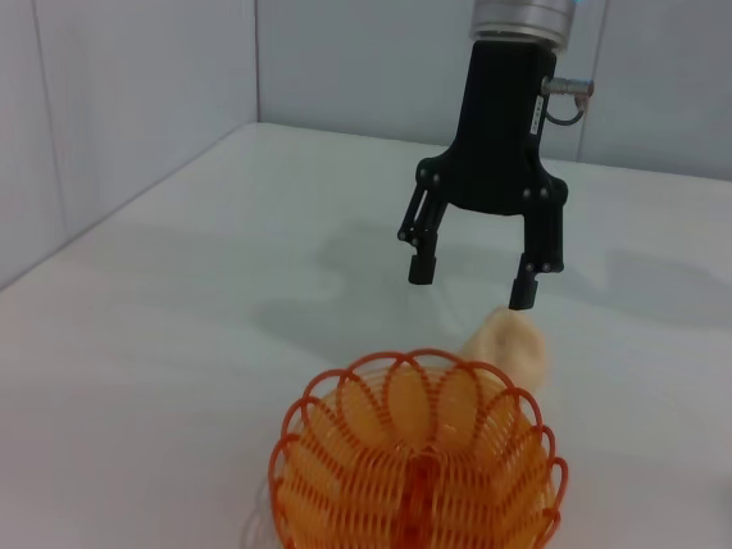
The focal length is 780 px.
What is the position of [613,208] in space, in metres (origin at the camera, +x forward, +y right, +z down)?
(0.776, 0.245, -0.065)

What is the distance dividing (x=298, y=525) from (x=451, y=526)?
74 mm

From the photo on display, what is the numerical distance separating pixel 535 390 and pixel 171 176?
17.76 inches

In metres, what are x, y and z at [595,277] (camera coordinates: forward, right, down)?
(0.641, 0.188, 0.003)

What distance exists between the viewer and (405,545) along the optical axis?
0.349m

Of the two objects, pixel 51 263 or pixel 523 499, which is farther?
pixel 51 263

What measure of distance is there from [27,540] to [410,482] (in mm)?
182

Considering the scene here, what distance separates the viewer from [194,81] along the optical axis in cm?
78.8

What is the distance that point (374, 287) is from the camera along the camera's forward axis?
60.4cm

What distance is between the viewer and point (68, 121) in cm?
60.5

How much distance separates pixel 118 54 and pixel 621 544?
52.7cm

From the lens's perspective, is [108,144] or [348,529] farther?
[108,144]

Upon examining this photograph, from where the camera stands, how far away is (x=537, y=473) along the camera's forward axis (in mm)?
356

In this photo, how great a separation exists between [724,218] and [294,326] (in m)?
0.466

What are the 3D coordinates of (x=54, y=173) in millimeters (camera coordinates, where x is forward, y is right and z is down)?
(599, -235, -76)

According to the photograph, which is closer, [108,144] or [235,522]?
[235,522]

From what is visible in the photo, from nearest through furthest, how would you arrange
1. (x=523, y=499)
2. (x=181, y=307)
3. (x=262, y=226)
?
1. (x=523, y=499)
2. (x=181, y=307)
3. (x=262, y=226)

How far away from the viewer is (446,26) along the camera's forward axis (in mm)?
858

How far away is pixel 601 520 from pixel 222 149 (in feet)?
1.992

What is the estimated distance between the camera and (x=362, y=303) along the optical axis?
581 millimetres

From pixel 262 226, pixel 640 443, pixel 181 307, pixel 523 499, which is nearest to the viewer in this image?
pixel 523 499

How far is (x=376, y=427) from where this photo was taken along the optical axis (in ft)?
1.360

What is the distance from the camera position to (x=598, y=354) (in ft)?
1.761
